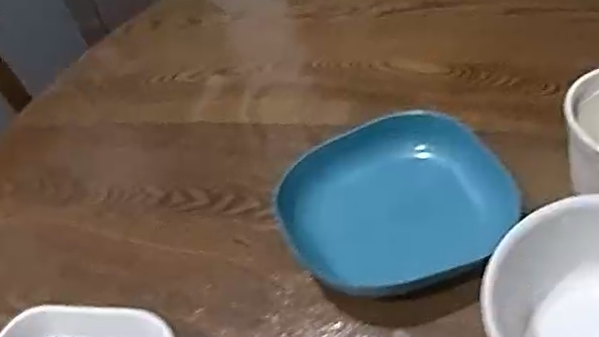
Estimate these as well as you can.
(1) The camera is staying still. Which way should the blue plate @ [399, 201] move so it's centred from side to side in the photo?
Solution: left
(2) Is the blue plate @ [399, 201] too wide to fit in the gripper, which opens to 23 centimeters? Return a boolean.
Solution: false
